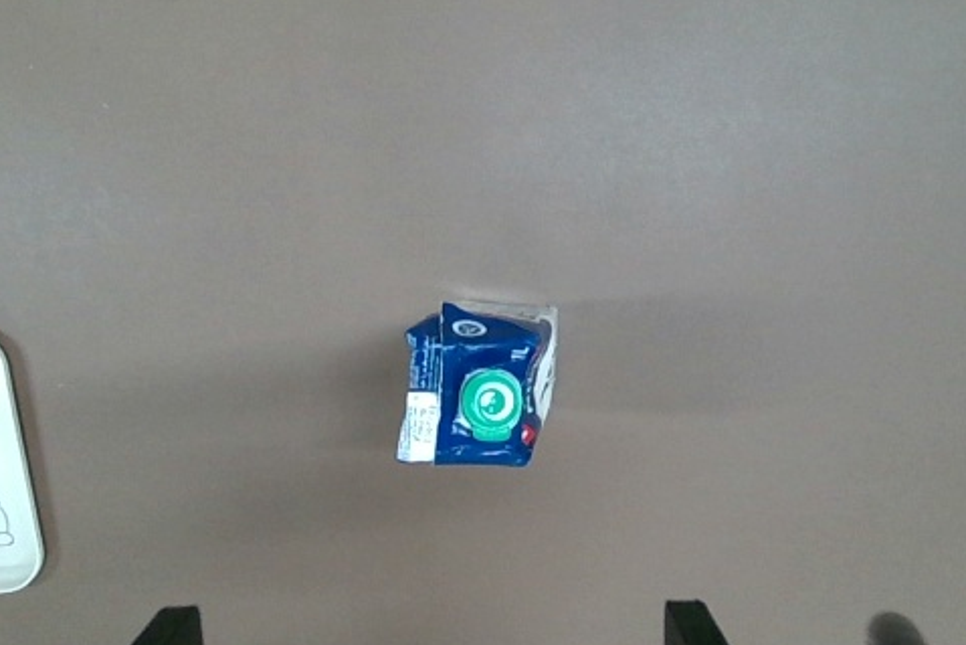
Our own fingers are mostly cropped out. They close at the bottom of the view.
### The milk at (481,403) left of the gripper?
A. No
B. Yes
A.

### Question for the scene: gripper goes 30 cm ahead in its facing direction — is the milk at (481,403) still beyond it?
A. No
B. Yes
A.

